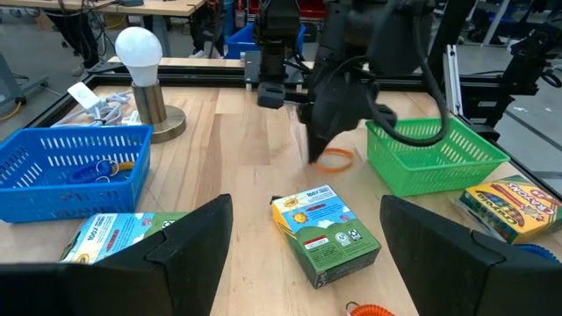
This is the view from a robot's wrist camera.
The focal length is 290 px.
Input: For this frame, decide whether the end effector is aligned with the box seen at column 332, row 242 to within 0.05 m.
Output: Nope.
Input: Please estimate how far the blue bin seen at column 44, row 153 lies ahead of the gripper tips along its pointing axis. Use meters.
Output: 0.235
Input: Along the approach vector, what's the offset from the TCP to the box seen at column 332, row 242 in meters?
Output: 0.130
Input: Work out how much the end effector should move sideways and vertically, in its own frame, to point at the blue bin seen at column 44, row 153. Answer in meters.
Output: left 0.309, down 0.056
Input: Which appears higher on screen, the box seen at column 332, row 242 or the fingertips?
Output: The fingertips.
